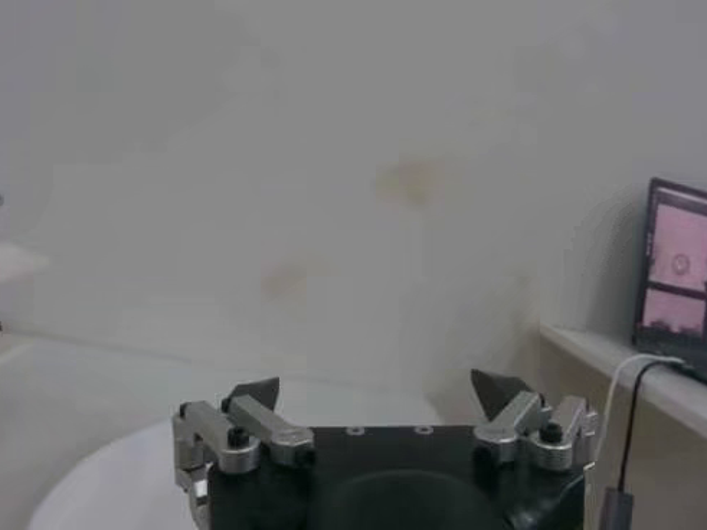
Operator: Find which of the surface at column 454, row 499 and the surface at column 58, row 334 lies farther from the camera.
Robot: I think the surface at column 58, row 334.
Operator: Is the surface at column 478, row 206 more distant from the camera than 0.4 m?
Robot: Yes
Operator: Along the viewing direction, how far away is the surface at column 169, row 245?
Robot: Its depth is about 0.663 m.
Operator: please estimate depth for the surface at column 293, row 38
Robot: That's 0.637 m.
